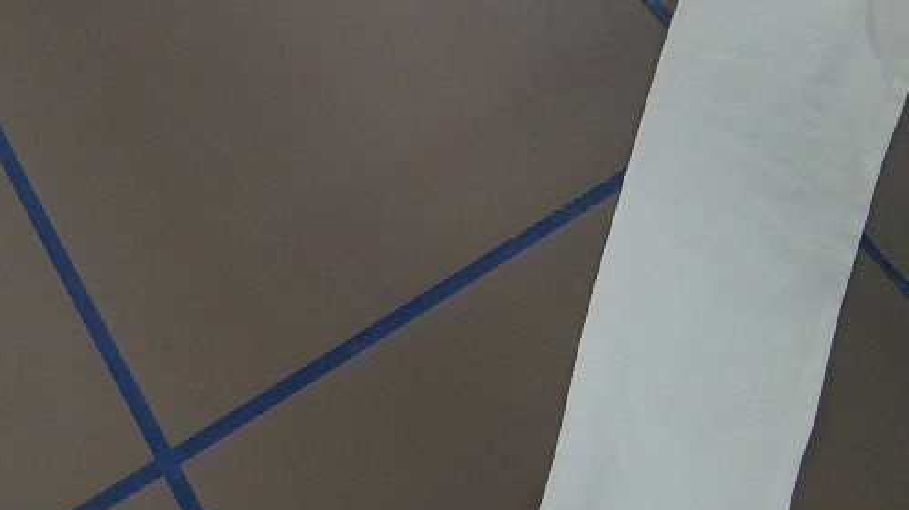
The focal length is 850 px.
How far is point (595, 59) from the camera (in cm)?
53.8
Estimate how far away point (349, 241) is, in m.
0.507
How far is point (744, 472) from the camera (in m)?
0.449
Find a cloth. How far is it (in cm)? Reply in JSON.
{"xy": [781, 83], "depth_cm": 52.4}
